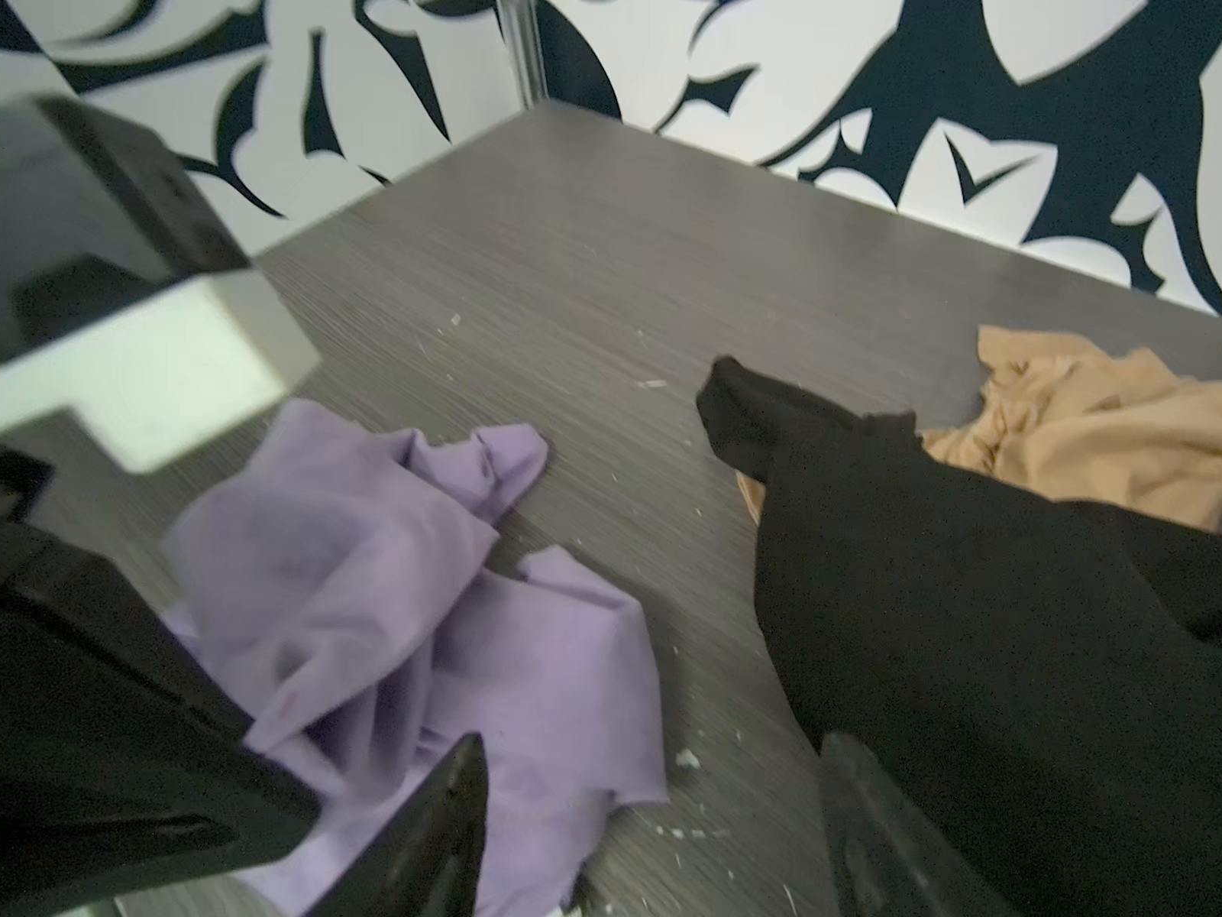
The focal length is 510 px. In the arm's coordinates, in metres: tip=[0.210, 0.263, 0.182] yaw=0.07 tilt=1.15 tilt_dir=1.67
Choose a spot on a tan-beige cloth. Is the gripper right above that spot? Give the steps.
Tan-beige cloth: pixel (1148, 444)
Going straight down, the gripper lands at: (682, 845)
Offset right in the picture ≈ 0.270 m
Offset up in the picture ≈ 0.167 m
Picture right, in the arm's axes = (cos(yaw), sin(yaw)) = (cos(0.07), sin(0.07)) = (0.998, 0.070)
Picture up, in the arm's axes = (-sin(yaw), cos(yaw)) = (-0.070, 0.998)
Move = offset right * picture right + offset up * picture up = 0.270 * (0.998, 0.070) + 0.167 * (-0.070, 0.998) = (0.258, 0.186) m
New position = tip + move = (0.210, 0.263) + (0.258, 0.186) = (0.468, 0.449) m
Length of the move = sqrt(0.258^2 + 0.186^2) = 0.318 m
Lined up (within 0.02 m)? 0.318 >= 0.02, so no
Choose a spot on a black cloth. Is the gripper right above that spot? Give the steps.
Black cloth: pixel (1029, 675)
Going straight down, the gripper lands at: (682, 845)
Offset right in the picture ≈ 0.120 m
Offset up in the picture ≈ 0.035 m
Picture right, in the arm's axes = (cos(yaw), sin(yaw)) = (cos(0.07), sin(0.07)) = (0.998, 0.070)
Picture up, in the arm's axes = (-sin(yaw), cos(yaw)) = (-0.070, 0.998)
Move = offset right * picture right + offset up * picture up = 0.120 * (0.998, 0.070) + 0.035 * (-0.070, 0.998) = (0.117, 0.043) m
New position = tip + move = (0.210, 0.263) + (0.117, 0.043) = (0.327, 0.306) m
Length of the move = sqrt(0.117^2 + 0.043^2) = 0.125 m
Lined up (within 0.02 m)? 0.125 >= 0.02, so no
